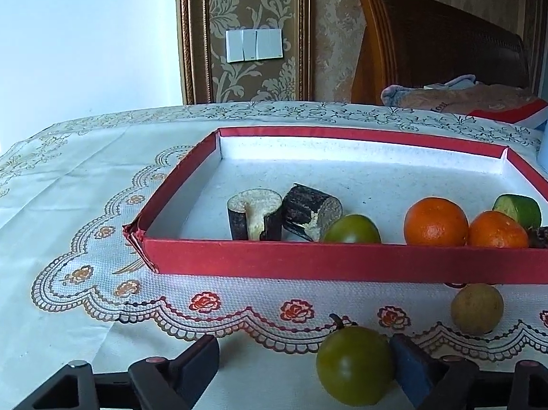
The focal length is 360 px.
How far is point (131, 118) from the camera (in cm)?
55.0
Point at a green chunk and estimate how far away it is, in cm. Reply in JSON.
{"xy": [523, 208], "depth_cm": 23.0}
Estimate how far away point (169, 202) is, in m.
0.247
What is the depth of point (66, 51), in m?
0.597
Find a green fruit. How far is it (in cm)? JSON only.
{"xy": [354, 228], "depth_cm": 20.2}
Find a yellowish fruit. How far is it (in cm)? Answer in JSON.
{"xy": [478, 304], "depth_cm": 16.8}
